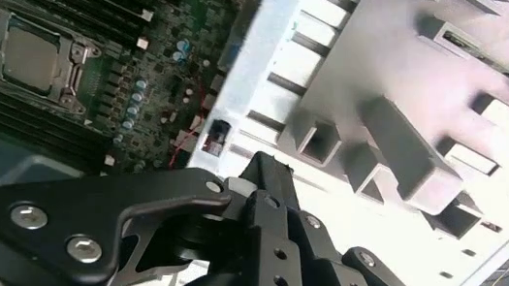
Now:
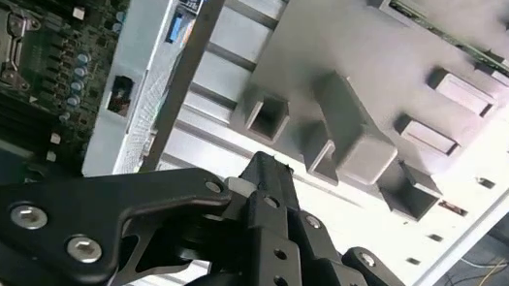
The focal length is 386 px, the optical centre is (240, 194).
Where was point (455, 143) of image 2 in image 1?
[496, 164]
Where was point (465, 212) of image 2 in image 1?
[500, 229]
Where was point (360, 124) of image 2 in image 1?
[428, 158]
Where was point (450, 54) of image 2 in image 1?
[496, 81]
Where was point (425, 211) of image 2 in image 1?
[466, 230]
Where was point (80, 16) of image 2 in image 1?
[144, 46]
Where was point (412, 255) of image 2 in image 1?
[445, 269]
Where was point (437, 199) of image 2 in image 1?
[479, 218]
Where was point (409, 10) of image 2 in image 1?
[462, 41]
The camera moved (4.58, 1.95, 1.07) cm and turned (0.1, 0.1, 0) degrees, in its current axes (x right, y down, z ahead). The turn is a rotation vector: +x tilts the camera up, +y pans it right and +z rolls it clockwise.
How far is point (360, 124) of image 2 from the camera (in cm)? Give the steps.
Match in image 1: (428, 158)
Lens distortion: small
Corrected for the turn = (428, 158) rotated by (-0.1, -0.1, 0) degrees = (427, 159)
Parallax in x = 427 - 360 = 67 px
Pixels from centre = 427 - 240 = 187 px
Depth = (focal length * move right - pixels from centre * move ahead) / parallax = (386 * 4.58 - 187 * 1.07) / 67 = (1767.88 - 200.09) / 67 = 1567.79 / 67 = 23.4 cm
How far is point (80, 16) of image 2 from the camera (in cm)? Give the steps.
Match in image 1: (144, 46)
Lens distortion: small
Corrected for the turn = (144, 46) rotated by (-0.1, -0.1, 0) degrees = (143, 47)
Parallax in x = 143 - 80 = 63 px
Pixels from centre = 143 - 240 = -97 px
Depth = (focal length * move right - pixels from centre * move ahead) / parallax = (386 * 4.58 - (-97) * 1.07) / 63 = (1767.88 - (-103.79)) / 63 = 1871.67 / 63 = 29.7 cm
